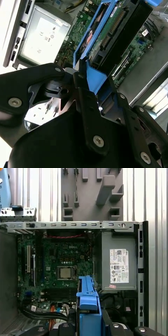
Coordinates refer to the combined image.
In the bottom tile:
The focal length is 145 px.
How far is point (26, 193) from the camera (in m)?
0.487
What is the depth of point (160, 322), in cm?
49.1
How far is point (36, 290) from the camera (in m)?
0.468
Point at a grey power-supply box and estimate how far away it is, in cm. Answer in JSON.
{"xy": [118, 262], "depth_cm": 33.0}
